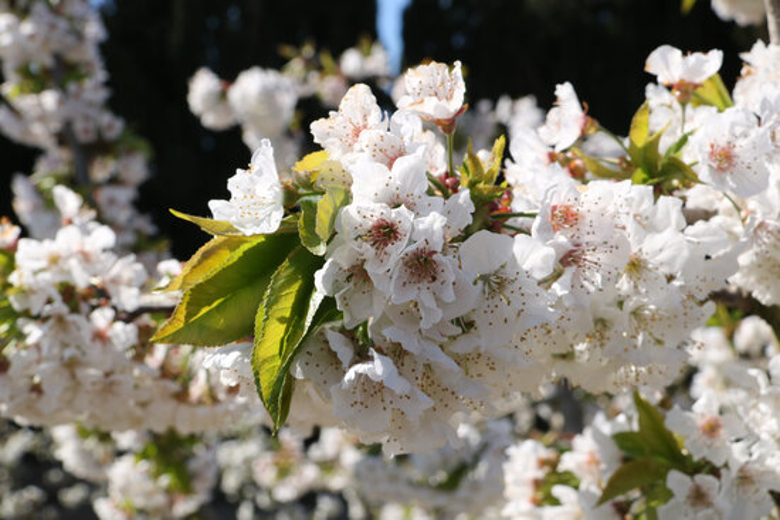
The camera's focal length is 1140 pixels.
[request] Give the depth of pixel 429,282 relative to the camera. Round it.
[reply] 34cm
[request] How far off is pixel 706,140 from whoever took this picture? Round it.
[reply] 40cm
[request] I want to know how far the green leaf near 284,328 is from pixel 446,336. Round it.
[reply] 5cm
